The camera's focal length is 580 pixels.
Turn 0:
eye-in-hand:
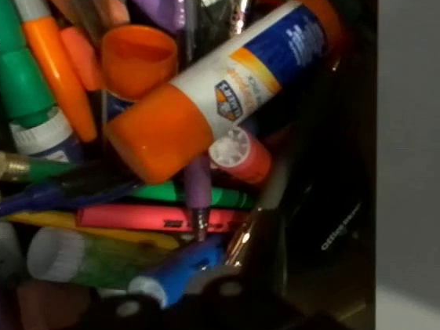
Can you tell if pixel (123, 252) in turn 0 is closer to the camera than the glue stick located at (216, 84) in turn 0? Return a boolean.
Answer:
false
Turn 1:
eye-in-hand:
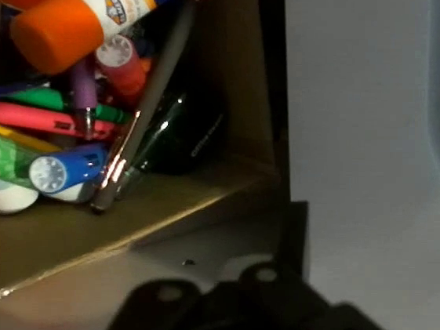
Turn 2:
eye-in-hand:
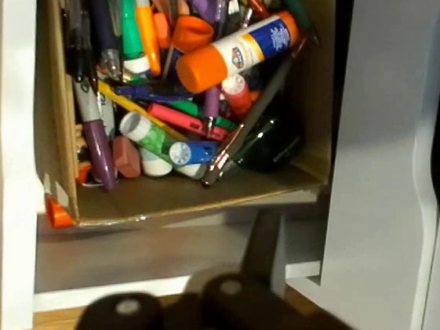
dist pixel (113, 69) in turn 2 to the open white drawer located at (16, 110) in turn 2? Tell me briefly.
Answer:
Straight line: 6.7 cm.
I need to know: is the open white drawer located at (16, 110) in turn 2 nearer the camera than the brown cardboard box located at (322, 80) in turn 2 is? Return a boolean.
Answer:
true
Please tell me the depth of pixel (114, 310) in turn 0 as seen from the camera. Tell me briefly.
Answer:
It's about 11.1 cm away.
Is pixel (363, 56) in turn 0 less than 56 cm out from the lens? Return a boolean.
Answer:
true
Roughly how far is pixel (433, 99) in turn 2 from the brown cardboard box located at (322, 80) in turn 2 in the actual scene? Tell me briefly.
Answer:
Roughly 12.5 cm.
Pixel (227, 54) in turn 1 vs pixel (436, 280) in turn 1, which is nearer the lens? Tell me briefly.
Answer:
Pixel (436, 280) in turn 1 is the nearer one.
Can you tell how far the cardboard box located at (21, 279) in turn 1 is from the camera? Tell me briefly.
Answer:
Somewhere near 26.0 cm.
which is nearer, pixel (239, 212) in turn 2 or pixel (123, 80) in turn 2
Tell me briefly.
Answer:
That would be pixel (123, 80) in turn 2.
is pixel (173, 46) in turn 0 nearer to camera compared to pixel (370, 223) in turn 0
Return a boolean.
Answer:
true
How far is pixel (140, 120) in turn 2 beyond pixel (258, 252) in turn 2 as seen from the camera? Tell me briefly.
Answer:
It's 29.1 cm farther away.
